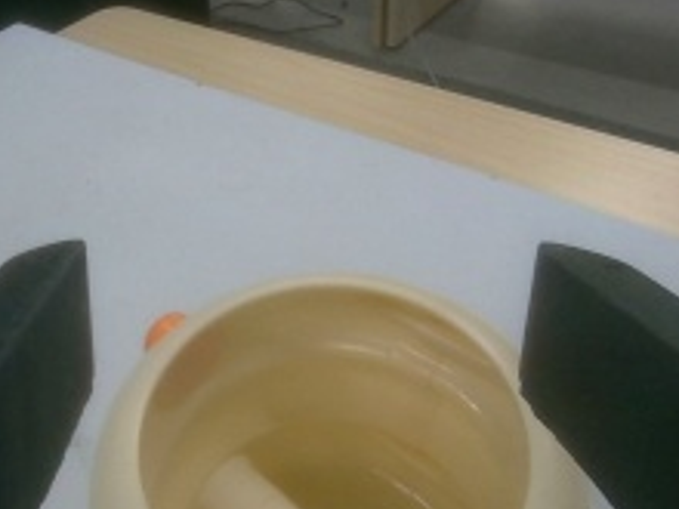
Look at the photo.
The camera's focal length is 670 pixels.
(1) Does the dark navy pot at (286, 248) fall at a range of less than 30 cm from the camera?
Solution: The camera can't see the dark navy pot from here.
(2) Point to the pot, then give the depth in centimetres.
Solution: (341, 458), 21.4 cm
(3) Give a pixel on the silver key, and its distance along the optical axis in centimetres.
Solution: This image doesn't seem to have a silver key in it.
